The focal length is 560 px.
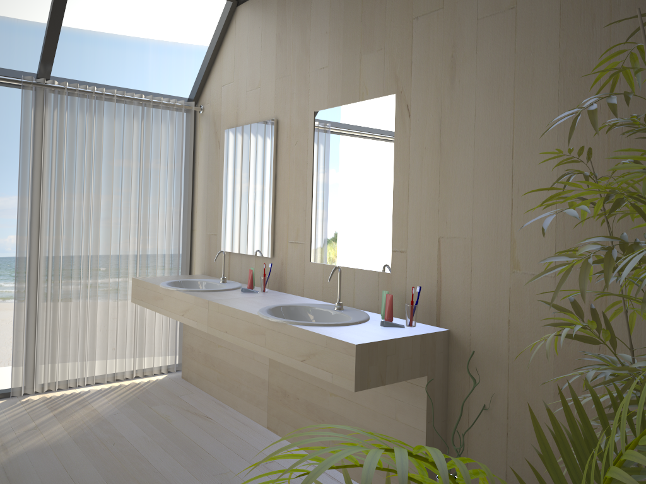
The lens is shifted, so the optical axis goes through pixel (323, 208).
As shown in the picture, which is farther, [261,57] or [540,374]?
[261,57]

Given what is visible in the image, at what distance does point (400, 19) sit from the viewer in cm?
267

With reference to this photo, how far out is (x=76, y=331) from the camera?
12.5 ft

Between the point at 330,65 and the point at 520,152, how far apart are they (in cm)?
132

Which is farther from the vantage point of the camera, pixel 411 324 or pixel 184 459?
pixel 184 459

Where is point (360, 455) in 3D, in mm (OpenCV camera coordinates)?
(175, 1153, 2606)

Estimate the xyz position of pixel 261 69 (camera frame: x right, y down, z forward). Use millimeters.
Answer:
(-405, -916, 3678)

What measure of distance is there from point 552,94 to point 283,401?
213 cm

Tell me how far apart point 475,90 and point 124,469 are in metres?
2.39

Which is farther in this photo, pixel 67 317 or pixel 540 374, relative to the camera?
pixel 67 317

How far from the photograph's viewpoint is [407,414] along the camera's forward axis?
7.81 ft

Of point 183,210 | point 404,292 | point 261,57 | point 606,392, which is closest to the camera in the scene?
point 606,392

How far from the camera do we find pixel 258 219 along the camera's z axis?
3.61 m

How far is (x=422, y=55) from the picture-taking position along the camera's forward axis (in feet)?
8.39

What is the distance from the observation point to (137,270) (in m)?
4.09

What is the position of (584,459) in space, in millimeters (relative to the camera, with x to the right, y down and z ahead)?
(413, 396, 882)

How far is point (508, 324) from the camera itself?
7.09 ft

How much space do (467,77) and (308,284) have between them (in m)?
1.47

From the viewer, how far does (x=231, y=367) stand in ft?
11.8

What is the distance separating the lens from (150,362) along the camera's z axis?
4126mm

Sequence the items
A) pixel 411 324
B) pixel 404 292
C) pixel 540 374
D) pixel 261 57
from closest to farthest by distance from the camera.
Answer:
pixel 540 374 < pixel 411 324 < pixel 404 292 < pixel 261 57

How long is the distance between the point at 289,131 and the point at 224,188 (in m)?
0.85

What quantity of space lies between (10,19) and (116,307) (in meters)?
11.4
